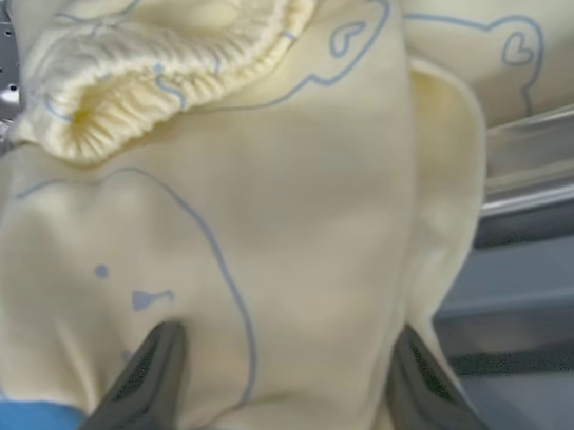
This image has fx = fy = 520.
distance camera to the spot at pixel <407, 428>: 8.2 cm
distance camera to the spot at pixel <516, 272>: 10.6 cm
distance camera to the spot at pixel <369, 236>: 10.3 cm
